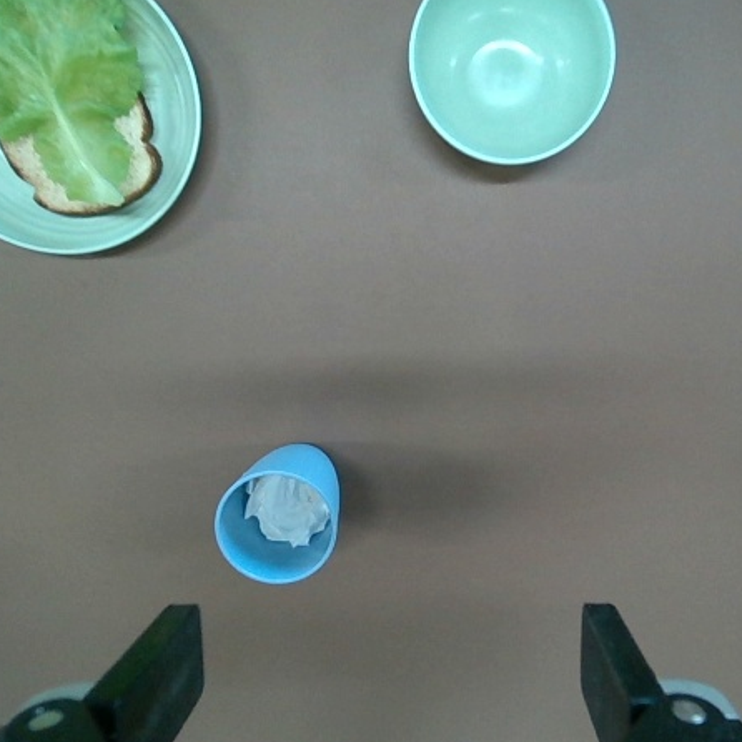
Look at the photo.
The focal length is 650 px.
In the wrist view, the vertical jog that puts the tool tip in line with the green bowl located at [513, 44] is 10.6 inches up.
Only counting the approach direction, the outermost cup located at [272, 563] is forward of the fingertip plane by 11.0 inches.
Laterally, the green bowl located at [513, 44] lies away from the gripper tips by 2.6 inches right.
The axial distance from the jaws to the green bowl located at [513, 44] is 12.3 inches.
The horizontal offset in the image from the tool tip to the outermost cup located at [272, 563] is 4.1 inches left.
